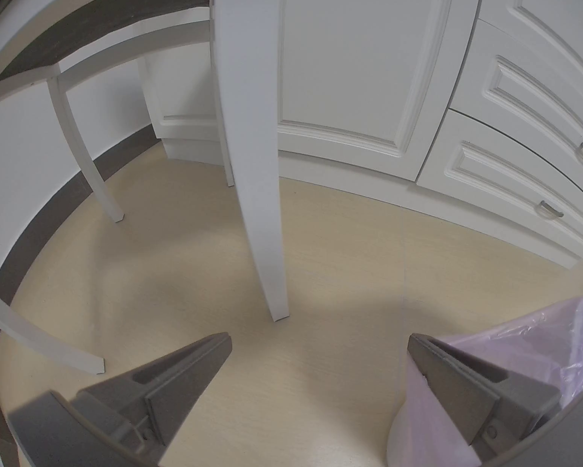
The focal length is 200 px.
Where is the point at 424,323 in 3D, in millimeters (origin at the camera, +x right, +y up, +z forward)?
(219, -151, 261)

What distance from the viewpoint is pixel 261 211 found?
12.4 cm

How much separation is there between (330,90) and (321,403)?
51.7 cm

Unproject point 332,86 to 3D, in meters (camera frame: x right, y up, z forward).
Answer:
(0.071, 0.284, 0.318)

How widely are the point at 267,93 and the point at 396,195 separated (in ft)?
1.493

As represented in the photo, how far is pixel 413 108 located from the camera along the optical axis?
285mm

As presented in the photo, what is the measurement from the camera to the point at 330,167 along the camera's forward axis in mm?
458

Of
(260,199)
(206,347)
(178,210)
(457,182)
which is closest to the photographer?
(206,347)

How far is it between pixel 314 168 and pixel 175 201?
36.6 cm

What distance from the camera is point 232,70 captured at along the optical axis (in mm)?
65

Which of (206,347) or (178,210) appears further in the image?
(178,210)

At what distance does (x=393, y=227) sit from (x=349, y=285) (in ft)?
0.635

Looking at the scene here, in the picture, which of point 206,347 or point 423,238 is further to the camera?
point 423,238

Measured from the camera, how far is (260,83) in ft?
0.234

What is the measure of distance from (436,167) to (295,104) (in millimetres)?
333

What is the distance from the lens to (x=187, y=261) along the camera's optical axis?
0.350 metres

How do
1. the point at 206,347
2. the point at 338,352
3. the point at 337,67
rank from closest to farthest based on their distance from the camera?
the point at 206,347 < the point at 338,352 < the point at 337,67

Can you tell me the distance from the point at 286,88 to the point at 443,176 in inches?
15.21

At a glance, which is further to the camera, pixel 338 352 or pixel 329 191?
pixel 329 191

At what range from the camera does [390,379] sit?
0.690ft

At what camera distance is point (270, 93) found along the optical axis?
2.96 inches

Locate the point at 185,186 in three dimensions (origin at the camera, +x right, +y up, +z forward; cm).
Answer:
(-30.1, 13.3, 52.0)

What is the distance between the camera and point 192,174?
0.561m
